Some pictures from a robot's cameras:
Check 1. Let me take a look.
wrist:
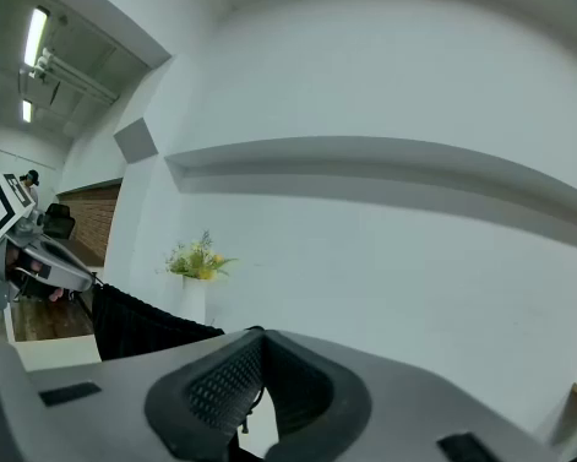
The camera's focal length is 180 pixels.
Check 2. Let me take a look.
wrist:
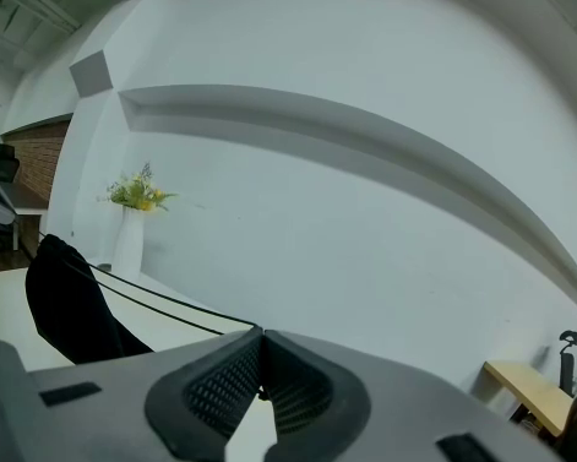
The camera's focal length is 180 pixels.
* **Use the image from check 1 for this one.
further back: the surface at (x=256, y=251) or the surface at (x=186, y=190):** the surface at (x=186, y=190)
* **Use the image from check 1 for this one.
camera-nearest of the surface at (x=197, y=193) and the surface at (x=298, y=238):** the surface at (x=298, y=238)
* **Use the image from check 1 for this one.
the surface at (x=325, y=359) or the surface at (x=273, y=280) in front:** the surface at (x=325, y=359)
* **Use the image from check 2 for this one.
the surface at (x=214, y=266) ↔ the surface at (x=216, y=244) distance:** 9 cm
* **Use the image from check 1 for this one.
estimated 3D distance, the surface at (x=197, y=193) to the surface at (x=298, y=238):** 58 cm
